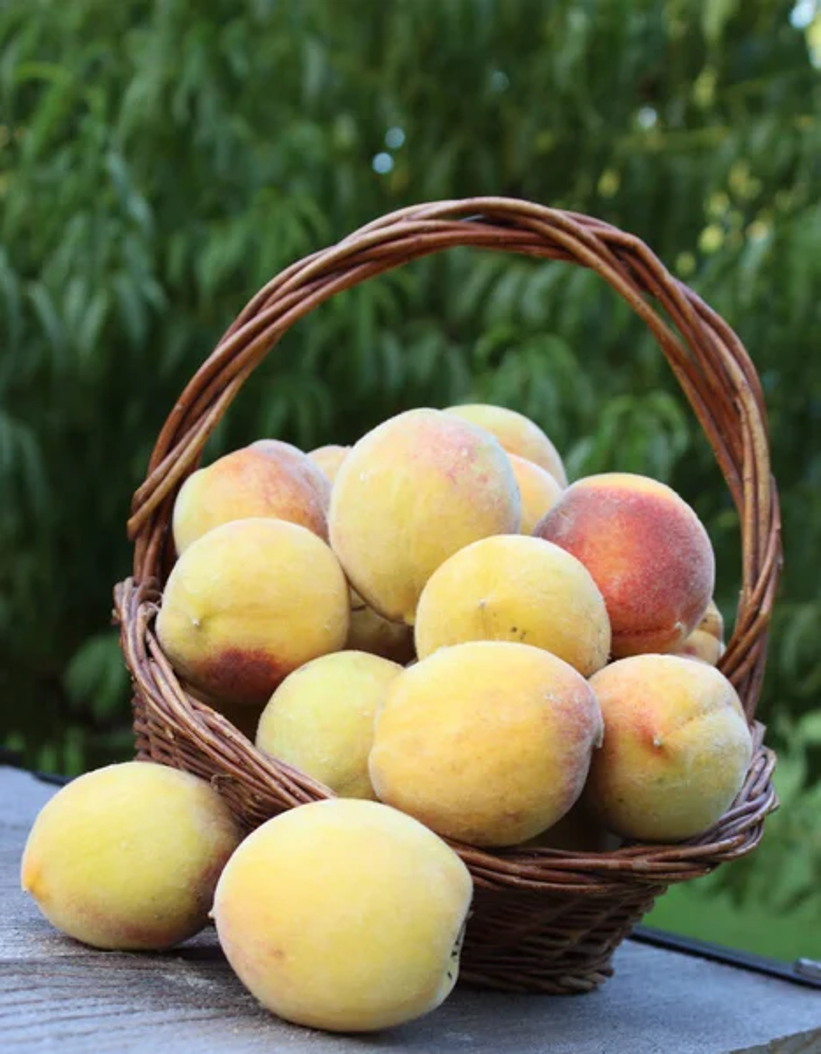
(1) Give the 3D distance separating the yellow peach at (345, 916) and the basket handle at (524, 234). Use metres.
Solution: 0.277 meters
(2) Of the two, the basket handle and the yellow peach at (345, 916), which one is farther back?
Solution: The basket handle
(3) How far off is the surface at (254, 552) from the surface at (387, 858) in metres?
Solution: 0.141 meters
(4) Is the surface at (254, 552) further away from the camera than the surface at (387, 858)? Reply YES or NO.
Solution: YES
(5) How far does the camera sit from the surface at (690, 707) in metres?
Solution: 0.605 meters
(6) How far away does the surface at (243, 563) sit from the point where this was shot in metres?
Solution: 0.652 meters
